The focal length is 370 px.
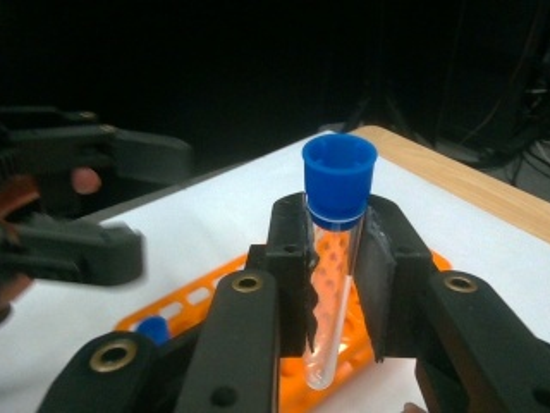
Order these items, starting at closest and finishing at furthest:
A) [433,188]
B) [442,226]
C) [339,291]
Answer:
1. [339,291]
2. [442,226]
3. [433,188]

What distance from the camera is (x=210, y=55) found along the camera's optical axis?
43.59 inches

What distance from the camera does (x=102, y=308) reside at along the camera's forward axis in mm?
355

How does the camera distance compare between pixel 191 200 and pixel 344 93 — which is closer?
pixel 191 200

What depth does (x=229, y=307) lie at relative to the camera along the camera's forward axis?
62mm

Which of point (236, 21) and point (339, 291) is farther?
point (236, 21)

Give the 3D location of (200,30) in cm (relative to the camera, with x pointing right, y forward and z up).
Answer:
(-20.8, 105.8, 49.6)

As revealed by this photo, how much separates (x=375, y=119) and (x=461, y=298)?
1.618 m

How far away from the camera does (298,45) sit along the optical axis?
132.3 centimetres

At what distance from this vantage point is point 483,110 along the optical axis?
4.500 feet

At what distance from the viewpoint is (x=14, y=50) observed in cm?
79.5

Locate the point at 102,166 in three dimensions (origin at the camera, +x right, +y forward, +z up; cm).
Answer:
(-9.1, 20.2, 2.1)

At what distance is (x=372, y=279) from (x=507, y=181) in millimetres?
1681

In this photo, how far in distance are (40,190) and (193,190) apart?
0.304 metres

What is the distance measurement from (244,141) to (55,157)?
113.8 cm

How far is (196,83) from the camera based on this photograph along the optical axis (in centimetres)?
110.7

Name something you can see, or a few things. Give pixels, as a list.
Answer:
- clear test tube (327, 291)

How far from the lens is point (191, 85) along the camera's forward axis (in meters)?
1.097
